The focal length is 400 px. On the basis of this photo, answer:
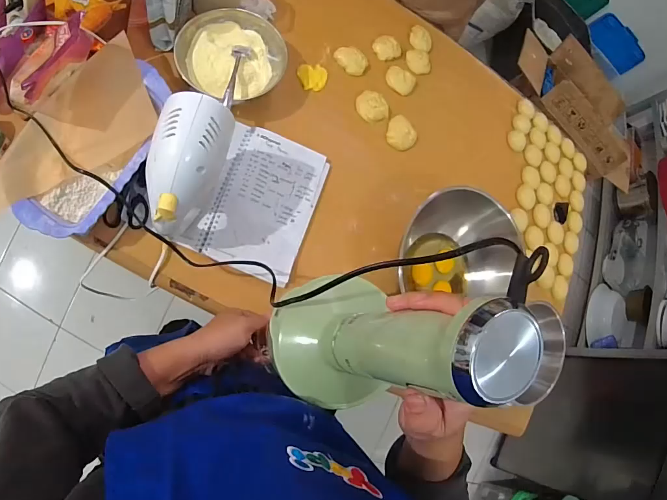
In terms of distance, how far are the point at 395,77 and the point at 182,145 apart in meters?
0.466

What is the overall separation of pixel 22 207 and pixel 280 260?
36.7 cm

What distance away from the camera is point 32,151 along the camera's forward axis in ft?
1.344

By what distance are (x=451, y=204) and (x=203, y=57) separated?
44.1 cm

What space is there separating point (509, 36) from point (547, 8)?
495mm

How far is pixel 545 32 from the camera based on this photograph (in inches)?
69.38

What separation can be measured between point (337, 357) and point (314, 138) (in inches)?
15.85

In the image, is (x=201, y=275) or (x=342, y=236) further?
(x=342, y=236)

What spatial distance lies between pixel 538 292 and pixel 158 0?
0.885 metres

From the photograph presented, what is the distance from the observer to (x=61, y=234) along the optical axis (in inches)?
16.25

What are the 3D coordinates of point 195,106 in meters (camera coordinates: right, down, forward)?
(-0.139, -0.147, 0.372)

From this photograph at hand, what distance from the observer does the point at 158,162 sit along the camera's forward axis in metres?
0.377

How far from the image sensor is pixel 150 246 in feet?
1.688

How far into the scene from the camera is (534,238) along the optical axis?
0.777 m

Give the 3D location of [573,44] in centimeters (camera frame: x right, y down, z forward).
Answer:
(74.2, -59.1, 91.8)

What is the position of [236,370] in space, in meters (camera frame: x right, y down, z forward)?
(-0.109, 0.141, 0.436)

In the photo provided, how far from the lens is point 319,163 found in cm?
60.5

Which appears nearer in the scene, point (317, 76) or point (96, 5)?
point (96, 5)

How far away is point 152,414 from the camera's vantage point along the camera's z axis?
0.333 metres

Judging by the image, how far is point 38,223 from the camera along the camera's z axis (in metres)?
0.397
